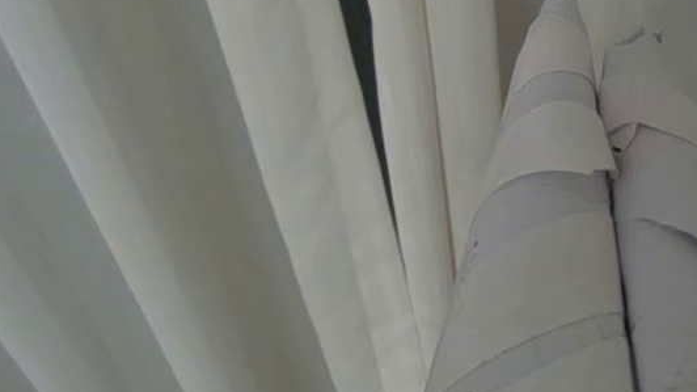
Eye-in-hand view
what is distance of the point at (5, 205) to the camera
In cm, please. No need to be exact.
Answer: 56
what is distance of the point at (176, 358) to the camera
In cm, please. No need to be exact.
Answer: 59
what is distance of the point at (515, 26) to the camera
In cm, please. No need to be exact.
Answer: 43
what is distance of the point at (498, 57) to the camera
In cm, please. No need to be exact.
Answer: 43
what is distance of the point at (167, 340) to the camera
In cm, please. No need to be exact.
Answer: 57
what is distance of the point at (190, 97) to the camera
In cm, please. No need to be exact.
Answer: 48
